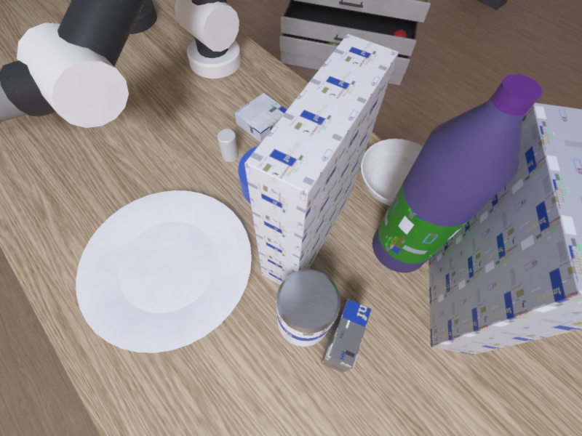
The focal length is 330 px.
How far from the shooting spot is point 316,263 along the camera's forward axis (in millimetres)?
518

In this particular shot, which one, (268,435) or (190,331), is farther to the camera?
(190,331)

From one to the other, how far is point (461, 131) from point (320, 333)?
0.26 metres

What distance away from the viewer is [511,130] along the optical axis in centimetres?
28.0

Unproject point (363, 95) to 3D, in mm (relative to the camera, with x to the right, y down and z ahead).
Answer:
(67, -113, 308)

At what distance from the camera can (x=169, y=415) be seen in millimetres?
417

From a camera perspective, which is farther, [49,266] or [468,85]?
[468,85]

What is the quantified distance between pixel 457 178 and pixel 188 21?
1.894 feet

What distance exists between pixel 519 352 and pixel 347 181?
1.106ft

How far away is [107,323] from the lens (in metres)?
0.46

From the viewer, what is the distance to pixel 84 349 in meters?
0.45

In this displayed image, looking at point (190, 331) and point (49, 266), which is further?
point (49, 266)

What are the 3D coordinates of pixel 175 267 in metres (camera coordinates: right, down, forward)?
(-0.174, 0.075, 0.505)

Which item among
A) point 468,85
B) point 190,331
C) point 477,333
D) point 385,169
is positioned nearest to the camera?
point 477,333

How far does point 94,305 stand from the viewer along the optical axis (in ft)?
1.53

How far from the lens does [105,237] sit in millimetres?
517

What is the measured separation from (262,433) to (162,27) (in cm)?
85.6

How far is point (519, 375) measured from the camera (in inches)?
17.68

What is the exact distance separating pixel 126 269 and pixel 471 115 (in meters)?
0.49

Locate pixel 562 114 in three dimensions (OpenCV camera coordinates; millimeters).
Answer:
(256, -98, 315)

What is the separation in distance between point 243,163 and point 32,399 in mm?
1165

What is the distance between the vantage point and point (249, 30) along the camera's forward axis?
6.784 ft

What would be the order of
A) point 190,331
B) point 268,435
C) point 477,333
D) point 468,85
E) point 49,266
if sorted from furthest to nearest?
point 468,85
point 49,266
point 190,331
point 268,435
point 477,333
